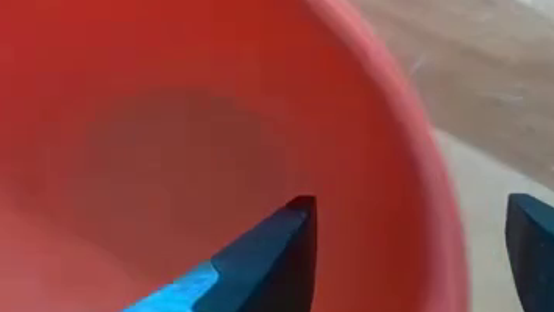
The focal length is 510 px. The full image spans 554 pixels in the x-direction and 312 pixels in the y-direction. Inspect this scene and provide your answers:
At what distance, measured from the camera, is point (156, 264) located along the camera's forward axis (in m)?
0.166

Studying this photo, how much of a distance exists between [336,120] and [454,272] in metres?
0.060

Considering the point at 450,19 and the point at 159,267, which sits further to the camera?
the point at 159,267

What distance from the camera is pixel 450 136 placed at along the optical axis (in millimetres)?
149

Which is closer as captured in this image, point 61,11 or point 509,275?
point 61,11

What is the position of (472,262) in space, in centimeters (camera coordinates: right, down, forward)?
(6.3, 3.5, 15.8)

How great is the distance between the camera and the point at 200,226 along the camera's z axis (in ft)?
0.529

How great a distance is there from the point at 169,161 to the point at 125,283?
42mm

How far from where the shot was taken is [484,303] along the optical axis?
0.161 m

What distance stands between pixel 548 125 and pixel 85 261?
0.481 ft

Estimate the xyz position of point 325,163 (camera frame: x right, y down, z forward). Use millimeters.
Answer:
(14, 2, 141)

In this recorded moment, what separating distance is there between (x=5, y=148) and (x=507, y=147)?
14.4 centimetres

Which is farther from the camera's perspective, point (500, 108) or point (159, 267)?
point (159, 267)

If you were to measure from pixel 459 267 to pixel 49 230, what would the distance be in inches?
4.95

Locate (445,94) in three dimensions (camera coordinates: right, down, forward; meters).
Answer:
(0.051, -0.018, 0.146)

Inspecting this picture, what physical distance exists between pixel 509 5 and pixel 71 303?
157 millimetres

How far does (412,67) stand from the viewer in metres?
0.145

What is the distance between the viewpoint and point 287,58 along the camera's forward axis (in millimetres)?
133

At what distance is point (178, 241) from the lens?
0.163 m

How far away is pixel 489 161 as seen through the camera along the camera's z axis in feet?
0.487

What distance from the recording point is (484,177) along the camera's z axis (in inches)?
5.90
